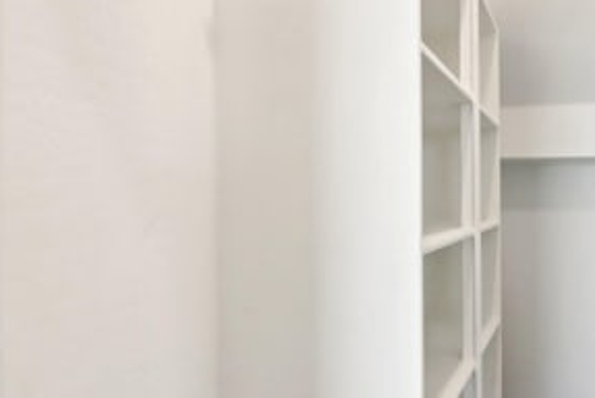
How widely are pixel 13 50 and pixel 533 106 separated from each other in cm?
200

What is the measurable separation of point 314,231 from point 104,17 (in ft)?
1.33

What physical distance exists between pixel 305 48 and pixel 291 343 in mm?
466

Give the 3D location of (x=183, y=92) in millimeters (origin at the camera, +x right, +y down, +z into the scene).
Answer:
(-160, -159, 866)

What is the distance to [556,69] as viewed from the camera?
2.00m

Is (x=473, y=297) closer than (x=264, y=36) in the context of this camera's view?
No

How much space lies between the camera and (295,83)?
0.89 meters

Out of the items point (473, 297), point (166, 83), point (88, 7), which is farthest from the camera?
point (473, 297)

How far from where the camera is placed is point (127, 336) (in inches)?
30.5

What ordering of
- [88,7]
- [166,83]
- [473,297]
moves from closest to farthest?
1. [88,7]
2. [166,83]
3. [473,297]

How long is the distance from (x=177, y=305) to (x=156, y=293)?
50 mm

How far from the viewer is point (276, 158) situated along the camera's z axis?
903 mm

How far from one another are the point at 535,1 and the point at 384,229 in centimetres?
142

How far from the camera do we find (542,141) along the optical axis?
2.14 meters

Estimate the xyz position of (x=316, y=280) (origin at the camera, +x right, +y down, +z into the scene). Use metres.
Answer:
(0.04, 0.13, 0.88)

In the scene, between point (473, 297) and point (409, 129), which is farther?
point (473, 297)

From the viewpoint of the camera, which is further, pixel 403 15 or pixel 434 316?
pixel 434 316

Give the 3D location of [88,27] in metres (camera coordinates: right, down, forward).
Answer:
(-0.24, -0.20, 0.71)

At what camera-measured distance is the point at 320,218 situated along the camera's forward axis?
87cm

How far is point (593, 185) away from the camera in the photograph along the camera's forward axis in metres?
2.21

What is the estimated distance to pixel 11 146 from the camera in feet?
2.02

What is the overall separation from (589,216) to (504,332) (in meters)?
0.64

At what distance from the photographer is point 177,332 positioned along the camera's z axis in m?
0.86
